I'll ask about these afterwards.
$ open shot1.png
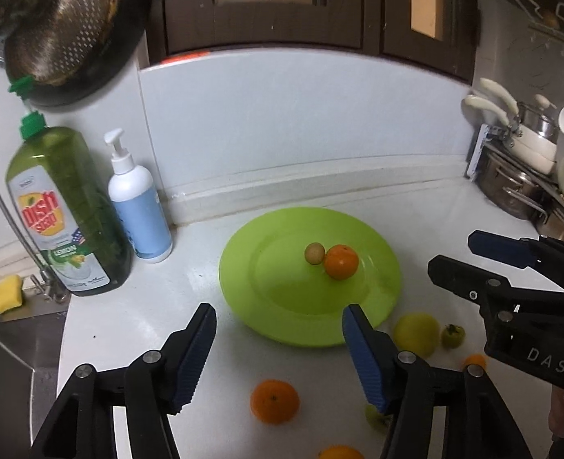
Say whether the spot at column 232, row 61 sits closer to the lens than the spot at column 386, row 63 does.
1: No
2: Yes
2
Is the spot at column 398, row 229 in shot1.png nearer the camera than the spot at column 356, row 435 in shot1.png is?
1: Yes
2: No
2
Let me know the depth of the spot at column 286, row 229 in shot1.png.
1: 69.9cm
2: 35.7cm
2
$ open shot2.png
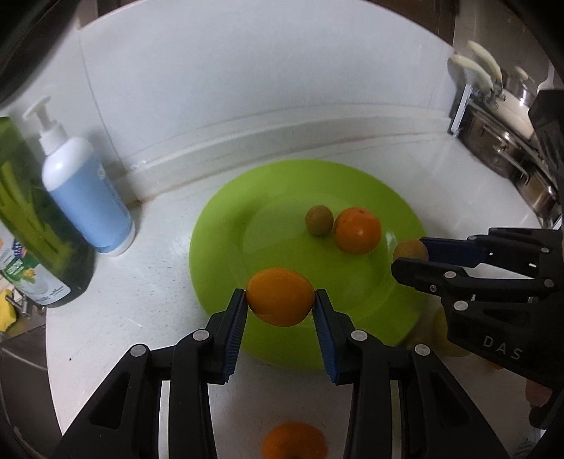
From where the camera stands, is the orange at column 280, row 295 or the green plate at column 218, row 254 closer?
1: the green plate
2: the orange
2
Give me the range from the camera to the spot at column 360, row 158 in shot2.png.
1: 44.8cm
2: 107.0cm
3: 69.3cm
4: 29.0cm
4
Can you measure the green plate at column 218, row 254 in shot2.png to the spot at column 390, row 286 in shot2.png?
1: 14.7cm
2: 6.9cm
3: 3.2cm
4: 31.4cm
1
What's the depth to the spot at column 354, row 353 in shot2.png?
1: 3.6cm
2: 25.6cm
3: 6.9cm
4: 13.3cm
3
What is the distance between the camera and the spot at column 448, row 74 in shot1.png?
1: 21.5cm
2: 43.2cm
2
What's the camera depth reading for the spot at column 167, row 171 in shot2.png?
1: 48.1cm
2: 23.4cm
2
